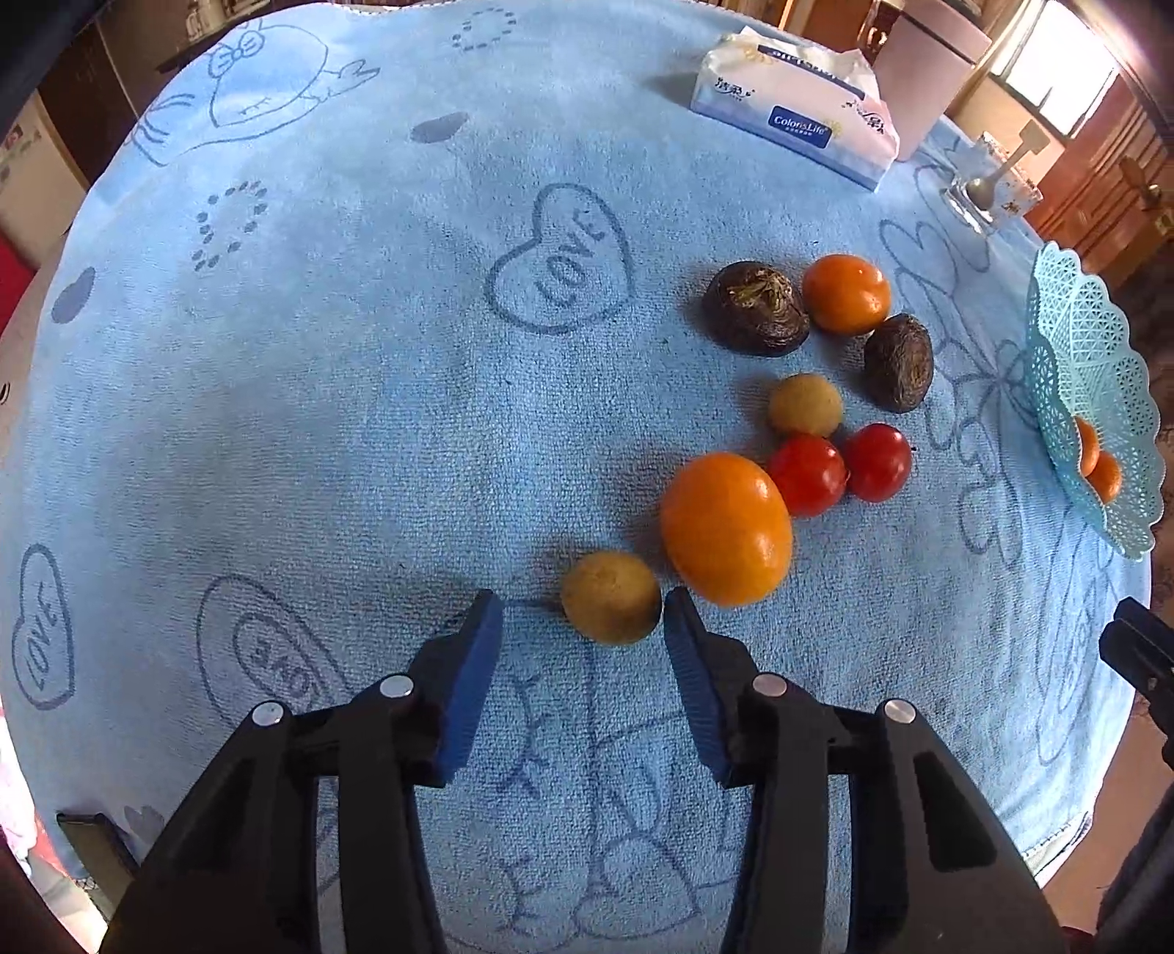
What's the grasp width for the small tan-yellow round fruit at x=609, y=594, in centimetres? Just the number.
2.7
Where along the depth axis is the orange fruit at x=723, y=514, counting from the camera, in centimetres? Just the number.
11.3
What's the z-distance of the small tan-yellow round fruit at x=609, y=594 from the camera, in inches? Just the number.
4.5
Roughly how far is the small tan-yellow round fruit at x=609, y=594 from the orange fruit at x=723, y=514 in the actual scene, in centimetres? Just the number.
3.6
